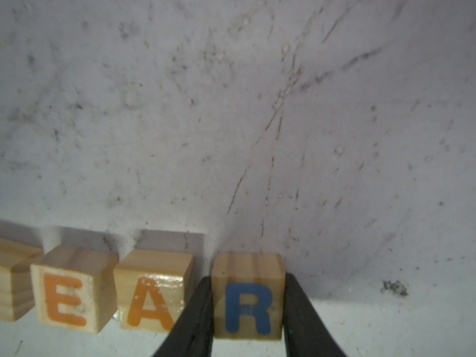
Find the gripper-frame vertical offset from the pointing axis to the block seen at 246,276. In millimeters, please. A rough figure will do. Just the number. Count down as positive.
-15
